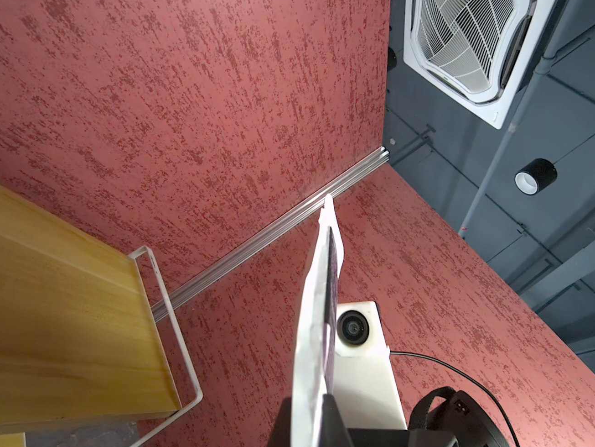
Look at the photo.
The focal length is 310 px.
What's the depth to point column 63, row 211?
a. 216.5 cm
b. 111.0 cm
c. 56.9 cm
c. 56.9 cm
Estimate the distance between the camera and point column 239, row 377.
a. 155.6 cm
b. 218.1 cm
c. 79.1 cm
d. 111.0 cm
c. 79.1 cm
distance from camera to the bag at column 316, row 324?
a. 35.4 cm
b. 4.4 cm
c. 17.7 cm
d. 8.8 cm
d. 8.8 cm
how far away is point column 147, row 237 from the camera in this shot
a. 130.5 cm
b. 71.6 cm
b. 71.6 cm
